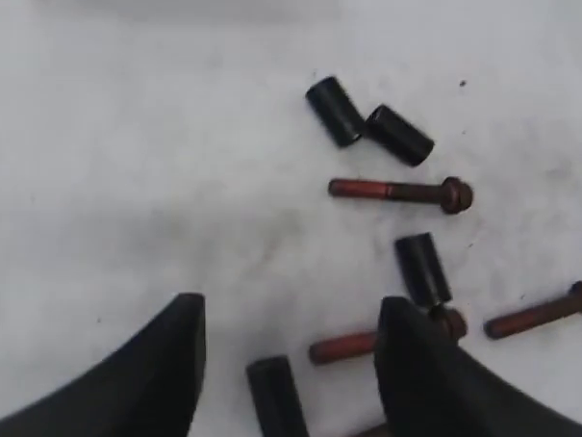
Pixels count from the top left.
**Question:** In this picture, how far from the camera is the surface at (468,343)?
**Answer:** roughly 9.5in

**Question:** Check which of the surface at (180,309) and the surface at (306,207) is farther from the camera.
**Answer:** the surface at (306,207)

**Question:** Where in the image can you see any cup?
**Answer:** no cup in this image

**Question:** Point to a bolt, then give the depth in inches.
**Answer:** (402,193), 9.3in

